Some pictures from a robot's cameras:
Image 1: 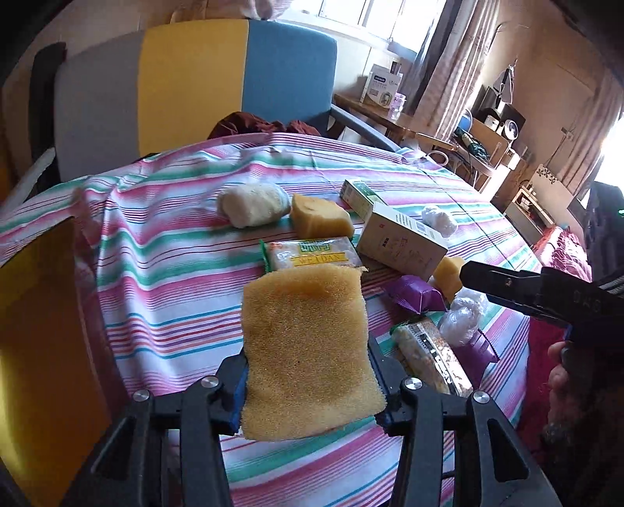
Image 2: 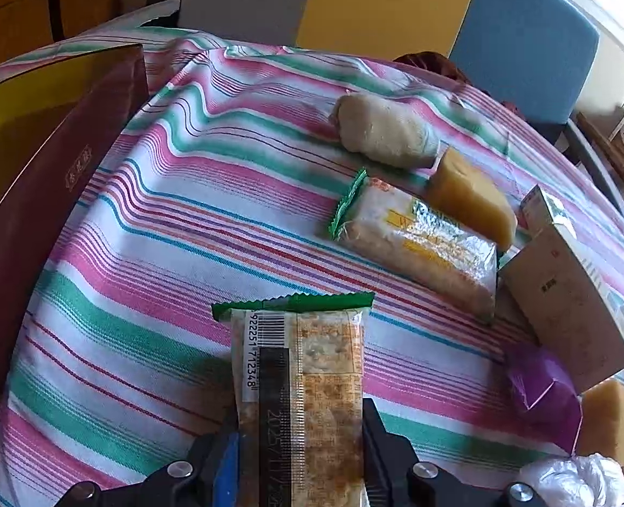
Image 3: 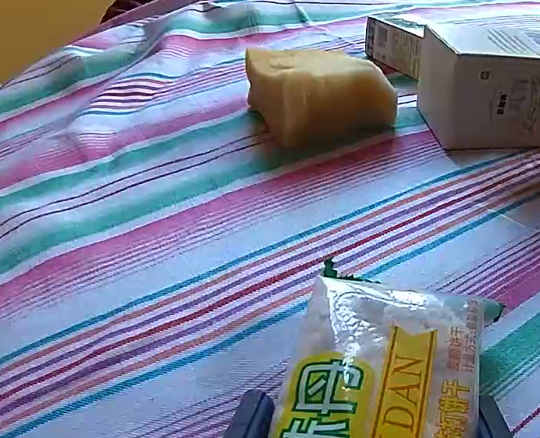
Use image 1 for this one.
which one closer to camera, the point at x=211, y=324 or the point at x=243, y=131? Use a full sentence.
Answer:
Measured from the camera, the closer of the point at x=211, y=324 and the point at x=243, y=131 is the point at x=211, y=324.
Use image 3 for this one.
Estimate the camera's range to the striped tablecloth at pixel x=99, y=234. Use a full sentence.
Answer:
The striped tablecloth at pixel x=99, y=234 sits 19.0 cm from the camera.
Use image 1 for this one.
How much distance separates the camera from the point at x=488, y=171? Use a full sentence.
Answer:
The distance from the camera to the point at x=488, y=171 is 129.0 cm.
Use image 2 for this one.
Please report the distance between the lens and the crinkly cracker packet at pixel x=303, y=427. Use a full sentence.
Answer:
The crinkly cracker packet at pixel x=303, y=427 appears at a camera distance of 9.2 cm.
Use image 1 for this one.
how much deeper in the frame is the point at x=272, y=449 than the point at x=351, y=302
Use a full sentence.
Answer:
How much farther the point at x=272, y=449 is than the point at x=351, y=302 from the camera: 3.3 cm.
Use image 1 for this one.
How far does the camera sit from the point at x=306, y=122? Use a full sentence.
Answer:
In camera coordinates, the point at x=306, y=122 has a depth of 82.6 cm.
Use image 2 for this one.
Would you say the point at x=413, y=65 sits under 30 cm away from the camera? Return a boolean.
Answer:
false
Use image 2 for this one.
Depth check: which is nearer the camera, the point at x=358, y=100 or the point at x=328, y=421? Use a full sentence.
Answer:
Looking at the point at x=358, y=100 and the point at x=328, y=421, the camera sits closer to the point at x=328, y=421.
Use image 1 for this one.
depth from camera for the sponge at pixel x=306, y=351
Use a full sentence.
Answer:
From where the picture was taken, the sponge at pixel x=306, y=351 is about 8.8 cm away.
